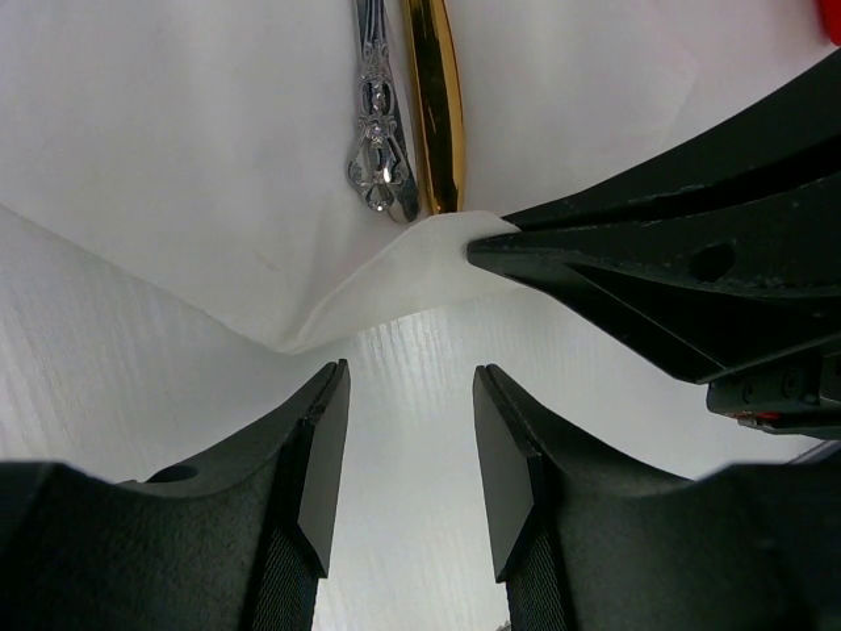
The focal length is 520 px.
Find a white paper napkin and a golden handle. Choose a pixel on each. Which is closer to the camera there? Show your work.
White paper napkin: at (176, 132), depth ≈ 14.9 cm
Golden handle: at (436, 88), depth ≈ 17.8 cm
Comparison: 14.9 < 17.8
Closer to the camera: white paper napkin
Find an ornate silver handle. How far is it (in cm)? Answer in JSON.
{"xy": [381, 176], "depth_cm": 17.7}
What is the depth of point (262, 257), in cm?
16.6
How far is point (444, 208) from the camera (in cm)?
18.8
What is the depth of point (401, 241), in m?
0.163
